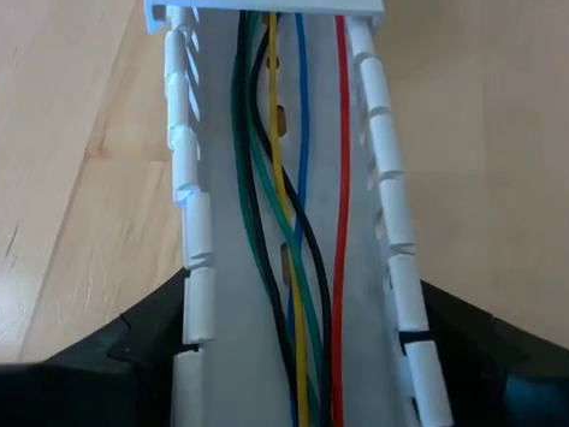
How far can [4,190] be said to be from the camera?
11.6 cm

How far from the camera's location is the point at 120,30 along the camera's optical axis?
0.13 metres

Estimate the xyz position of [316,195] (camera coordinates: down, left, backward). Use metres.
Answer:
(-0.005, -0.009, -0.107)

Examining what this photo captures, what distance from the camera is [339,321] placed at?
98 millimetres

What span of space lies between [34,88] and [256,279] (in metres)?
0.10

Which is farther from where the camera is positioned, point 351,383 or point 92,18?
point 92,18

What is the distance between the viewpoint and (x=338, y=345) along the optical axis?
9.7 cm

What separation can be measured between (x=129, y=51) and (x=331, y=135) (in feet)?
0.24

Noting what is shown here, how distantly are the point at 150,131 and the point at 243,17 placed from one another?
0.04 metres

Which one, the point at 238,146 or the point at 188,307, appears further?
the point at 238,146

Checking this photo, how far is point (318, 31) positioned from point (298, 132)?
0.106ft

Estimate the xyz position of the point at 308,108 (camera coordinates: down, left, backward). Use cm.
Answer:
(-2.9, -0.7, -11.1)

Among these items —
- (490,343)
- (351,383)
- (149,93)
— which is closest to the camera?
(490,343)

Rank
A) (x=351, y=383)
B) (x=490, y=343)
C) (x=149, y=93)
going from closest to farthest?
(x=490, y=343) → (x=351, y=383) → (x=149, y=93)

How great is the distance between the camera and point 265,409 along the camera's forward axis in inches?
3.72

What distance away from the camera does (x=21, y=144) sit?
120 mm

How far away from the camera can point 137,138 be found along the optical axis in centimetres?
11.4

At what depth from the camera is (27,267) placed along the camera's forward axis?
108mm

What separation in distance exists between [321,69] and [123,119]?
62mm

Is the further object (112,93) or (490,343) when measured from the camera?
(112,93)

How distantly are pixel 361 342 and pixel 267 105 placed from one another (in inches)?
2.67

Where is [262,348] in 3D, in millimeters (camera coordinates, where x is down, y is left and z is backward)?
(34, 6, -97)

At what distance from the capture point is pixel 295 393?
9.5cm
